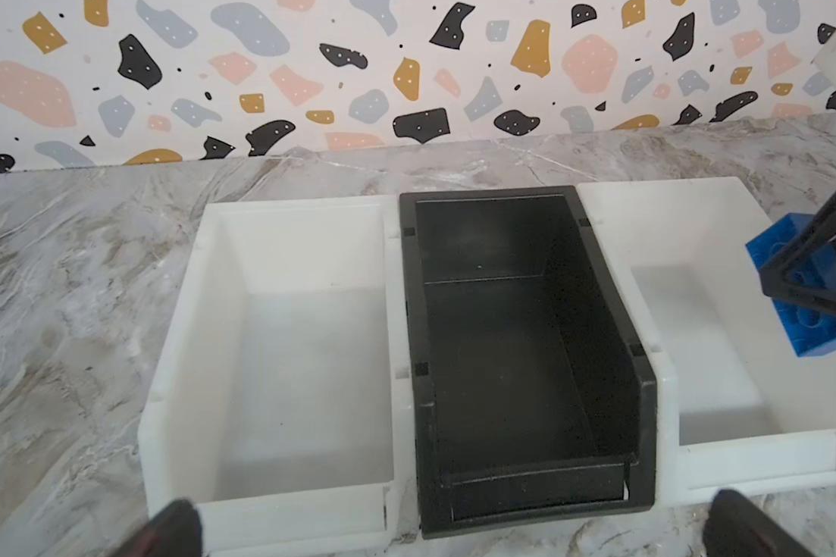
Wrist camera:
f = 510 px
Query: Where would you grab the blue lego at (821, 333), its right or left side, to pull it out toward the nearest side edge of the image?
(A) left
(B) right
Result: B
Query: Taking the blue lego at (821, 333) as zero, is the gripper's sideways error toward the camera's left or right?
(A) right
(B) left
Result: B
